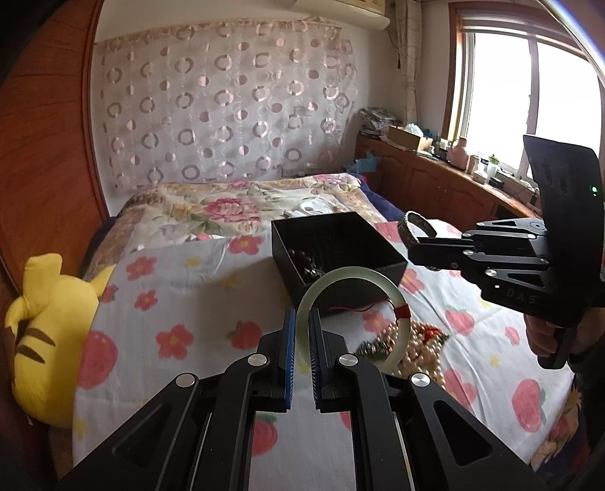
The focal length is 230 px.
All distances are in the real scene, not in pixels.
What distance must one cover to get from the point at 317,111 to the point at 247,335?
2077mm

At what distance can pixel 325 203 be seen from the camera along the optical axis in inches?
44.23

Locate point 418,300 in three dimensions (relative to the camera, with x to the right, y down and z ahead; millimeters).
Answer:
(152, 57, 274)

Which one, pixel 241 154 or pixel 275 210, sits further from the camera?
pixel 241 154

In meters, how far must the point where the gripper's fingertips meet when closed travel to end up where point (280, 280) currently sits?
0.162

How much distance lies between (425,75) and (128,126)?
2617 millimetres

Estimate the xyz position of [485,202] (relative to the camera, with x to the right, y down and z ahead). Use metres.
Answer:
(1.063, -0.316, 1.011)

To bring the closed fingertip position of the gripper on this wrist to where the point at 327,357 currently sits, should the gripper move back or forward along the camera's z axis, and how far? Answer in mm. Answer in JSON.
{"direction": "back", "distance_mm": 46}

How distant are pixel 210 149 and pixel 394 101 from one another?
1.828 meters

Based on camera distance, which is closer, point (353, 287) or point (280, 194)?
point (353, 287)

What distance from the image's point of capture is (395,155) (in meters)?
1.654

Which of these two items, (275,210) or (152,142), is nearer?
(275,210)

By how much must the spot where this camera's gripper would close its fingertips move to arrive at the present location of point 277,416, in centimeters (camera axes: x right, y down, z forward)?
(-2.0, 9.7, 2.8)

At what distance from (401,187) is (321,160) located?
80.5 cm

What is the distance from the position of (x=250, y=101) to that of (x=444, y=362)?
2034 millimetres

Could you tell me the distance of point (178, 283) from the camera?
0.271 metres

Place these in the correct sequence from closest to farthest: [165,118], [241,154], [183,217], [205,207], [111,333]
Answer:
[111,333] < [183,217] < [205,207] < [165,118] < [241,154]

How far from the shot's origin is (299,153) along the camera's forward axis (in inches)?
78.00

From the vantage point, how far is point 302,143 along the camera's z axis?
6.317ft

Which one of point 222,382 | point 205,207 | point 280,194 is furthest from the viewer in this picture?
point 280,194

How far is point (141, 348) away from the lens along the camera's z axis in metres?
0.189

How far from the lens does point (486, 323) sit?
237mm

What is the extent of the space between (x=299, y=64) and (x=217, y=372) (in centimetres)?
215.2

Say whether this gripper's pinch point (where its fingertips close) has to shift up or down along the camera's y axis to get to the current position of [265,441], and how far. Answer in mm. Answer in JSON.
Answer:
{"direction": "down", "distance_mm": 110}

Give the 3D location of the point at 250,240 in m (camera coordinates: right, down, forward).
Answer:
(-0.080, -0.025, 0.355)

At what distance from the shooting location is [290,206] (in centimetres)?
107.5

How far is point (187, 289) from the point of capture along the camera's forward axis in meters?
0.264
